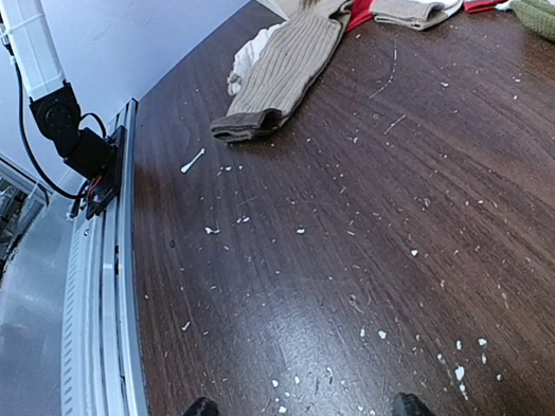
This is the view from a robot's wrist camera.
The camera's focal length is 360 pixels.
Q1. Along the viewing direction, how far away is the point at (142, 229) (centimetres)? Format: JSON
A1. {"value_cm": 33.7}

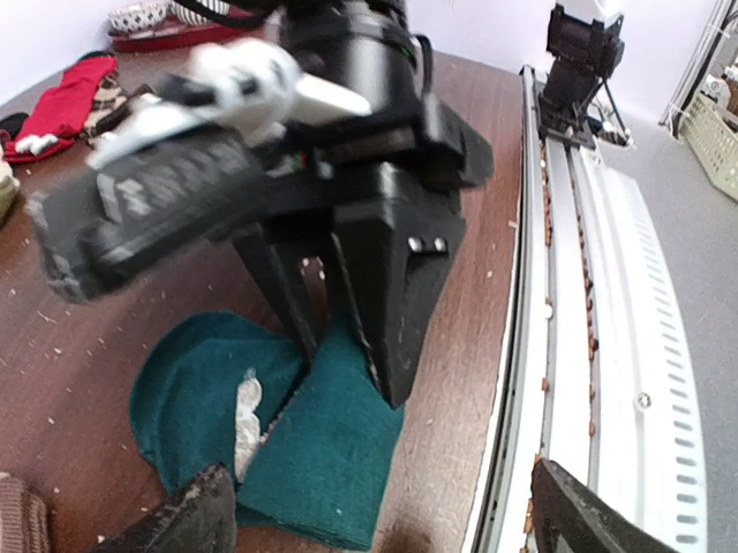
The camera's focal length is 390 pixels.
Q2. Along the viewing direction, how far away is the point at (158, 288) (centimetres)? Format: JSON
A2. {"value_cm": 18.8}

